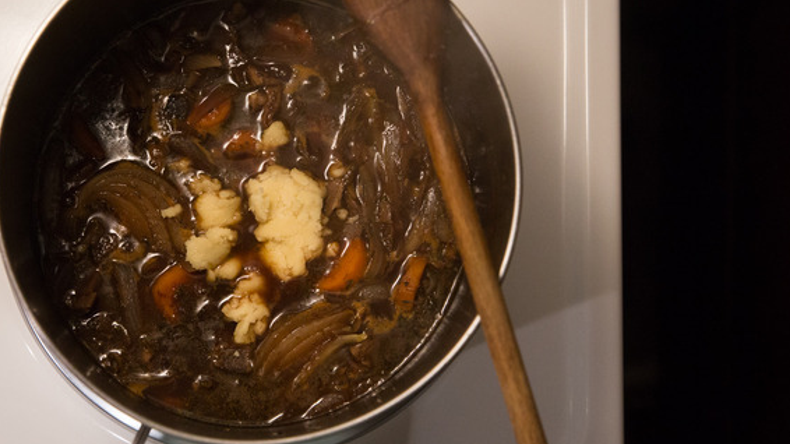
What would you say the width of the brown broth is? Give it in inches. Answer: 7.0 inches
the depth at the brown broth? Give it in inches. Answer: 15.1 inches
